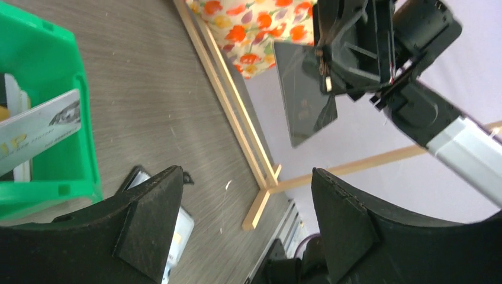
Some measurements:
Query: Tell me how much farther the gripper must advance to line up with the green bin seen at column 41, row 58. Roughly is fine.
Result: 9 cm
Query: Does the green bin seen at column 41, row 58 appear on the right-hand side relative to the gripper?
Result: no
